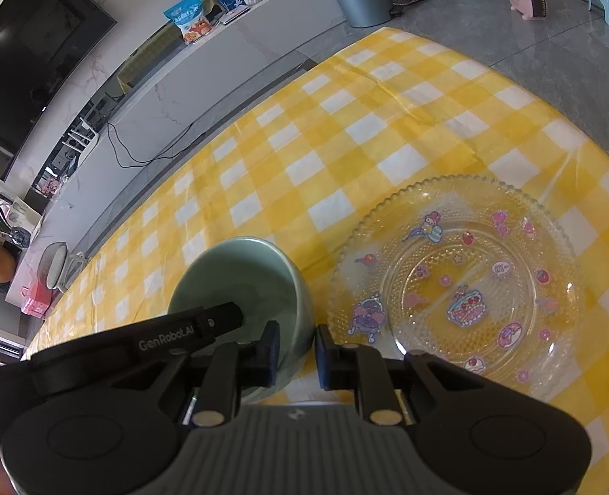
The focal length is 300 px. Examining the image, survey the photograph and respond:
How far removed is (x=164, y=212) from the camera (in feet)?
1.05

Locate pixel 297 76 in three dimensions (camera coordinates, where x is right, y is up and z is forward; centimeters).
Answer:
(-2.6, 67.2, 106.3)

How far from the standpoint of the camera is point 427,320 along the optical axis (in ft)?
0.48

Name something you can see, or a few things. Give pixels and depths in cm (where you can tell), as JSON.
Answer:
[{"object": "green bowl", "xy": [242, 278], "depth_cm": 16.4}, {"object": "glass plate", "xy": [464, 286]}]

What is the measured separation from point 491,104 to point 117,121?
1467 mm

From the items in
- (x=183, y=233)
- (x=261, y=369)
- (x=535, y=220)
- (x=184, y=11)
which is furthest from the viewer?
(x=184, y=11)

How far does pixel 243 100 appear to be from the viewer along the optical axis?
1.17 meters

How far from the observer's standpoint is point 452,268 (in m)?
0.15

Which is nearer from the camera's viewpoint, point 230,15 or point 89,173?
point 230,15

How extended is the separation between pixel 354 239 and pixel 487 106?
0.502 feet

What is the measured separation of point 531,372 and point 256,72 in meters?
1.46

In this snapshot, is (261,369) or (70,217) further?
(70,217)

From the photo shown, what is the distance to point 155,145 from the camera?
1.31 m

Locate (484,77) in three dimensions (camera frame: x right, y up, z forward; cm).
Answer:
(15.5, 14.8, 19.8)

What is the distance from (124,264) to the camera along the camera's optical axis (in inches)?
12.68

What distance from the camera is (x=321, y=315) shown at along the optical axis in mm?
179

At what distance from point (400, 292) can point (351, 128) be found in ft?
0.48

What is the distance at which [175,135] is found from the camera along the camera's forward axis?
1.32 m
